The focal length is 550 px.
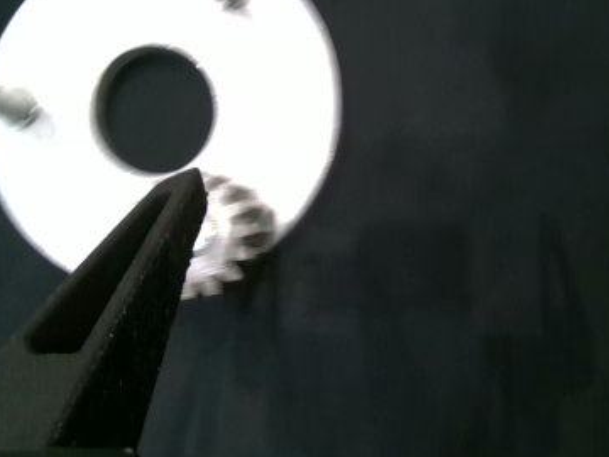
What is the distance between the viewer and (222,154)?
0.213m

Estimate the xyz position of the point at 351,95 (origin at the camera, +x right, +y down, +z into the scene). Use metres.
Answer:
(0.018, -0.052, 0.211)

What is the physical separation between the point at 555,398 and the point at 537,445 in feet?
0.062

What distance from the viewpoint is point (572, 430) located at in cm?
19.5

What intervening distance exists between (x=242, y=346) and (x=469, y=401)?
0.291 feet

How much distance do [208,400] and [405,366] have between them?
0.252 ft

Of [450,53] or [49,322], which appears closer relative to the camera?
[49,322]

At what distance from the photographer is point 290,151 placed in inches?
8.21

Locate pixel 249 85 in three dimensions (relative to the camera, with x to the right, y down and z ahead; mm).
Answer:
(-20, -55, 212)

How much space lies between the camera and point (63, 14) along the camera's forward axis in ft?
0.737

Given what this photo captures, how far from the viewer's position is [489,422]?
0.200 meters

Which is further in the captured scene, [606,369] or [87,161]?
[87,161]

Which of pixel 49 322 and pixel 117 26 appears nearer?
pixel 49 322

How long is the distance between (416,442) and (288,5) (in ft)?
0.566

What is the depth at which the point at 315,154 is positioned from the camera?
0.207 m

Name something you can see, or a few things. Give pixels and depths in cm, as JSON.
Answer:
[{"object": "disc", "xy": [276, 77], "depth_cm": 21.0}, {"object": "seated gear", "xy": [230, 232], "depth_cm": 19.8}]

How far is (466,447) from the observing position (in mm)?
201

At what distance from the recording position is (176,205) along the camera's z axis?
0.115 metres
